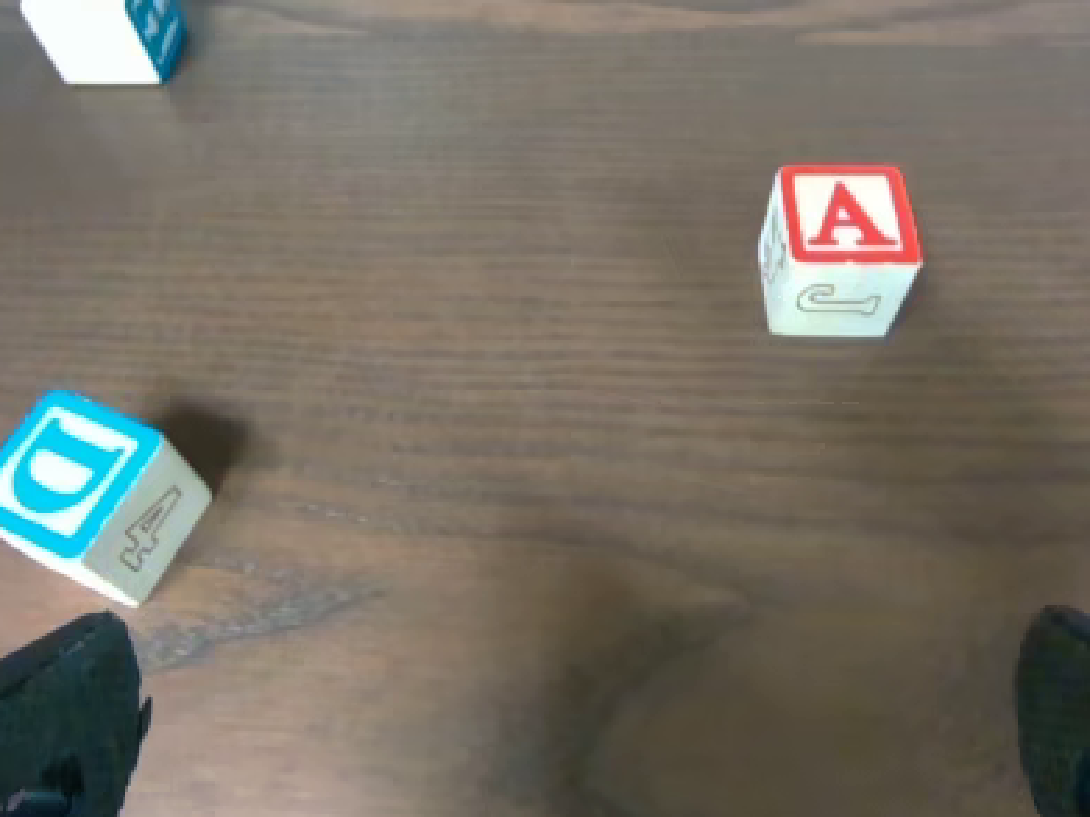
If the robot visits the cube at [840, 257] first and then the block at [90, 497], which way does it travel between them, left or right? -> left
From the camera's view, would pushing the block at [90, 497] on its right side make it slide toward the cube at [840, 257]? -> no
